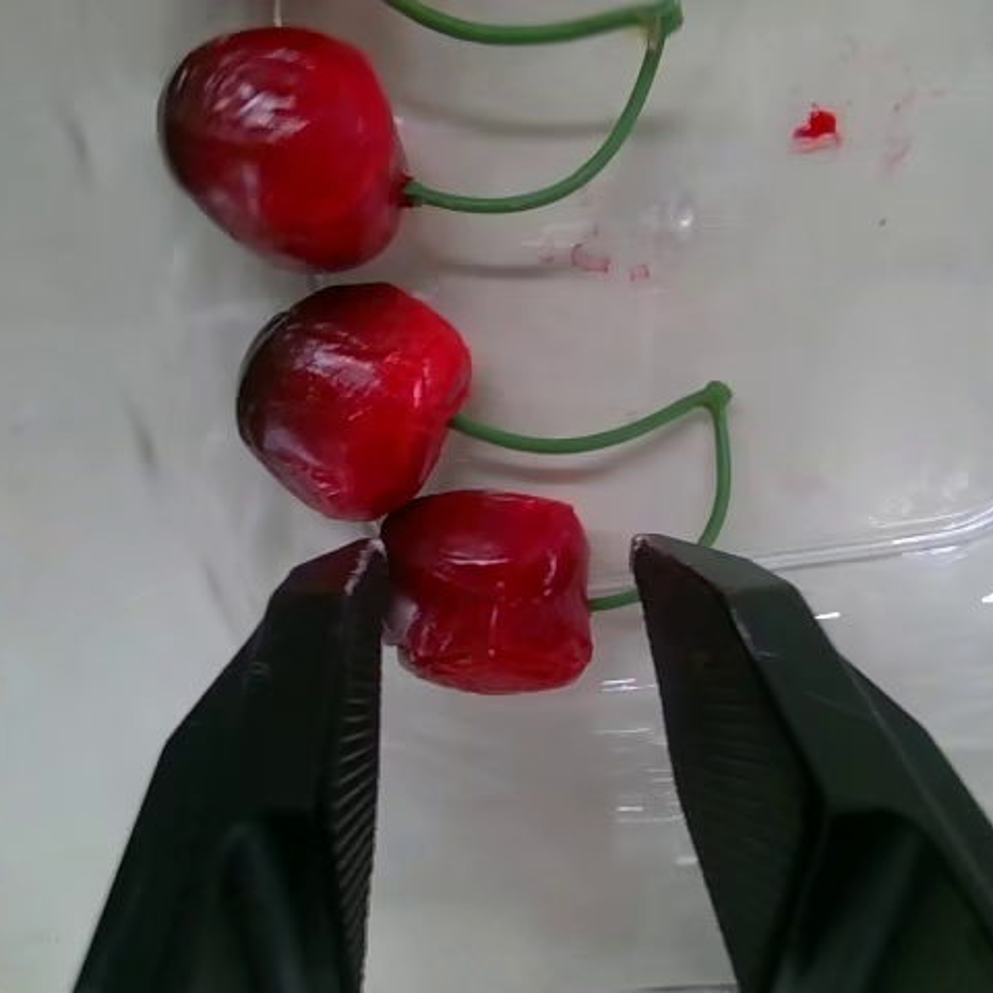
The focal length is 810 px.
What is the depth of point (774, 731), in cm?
6.3
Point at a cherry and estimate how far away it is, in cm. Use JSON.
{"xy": [280, 135], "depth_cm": 8.8}
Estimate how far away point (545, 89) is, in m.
0.11
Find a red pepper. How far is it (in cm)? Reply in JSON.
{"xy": [487, 567], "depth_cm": 10.0}
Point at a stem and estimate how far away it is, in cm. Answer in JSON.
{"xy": [505, 205], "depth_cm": 11.1}
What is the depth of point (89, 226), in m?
0.12
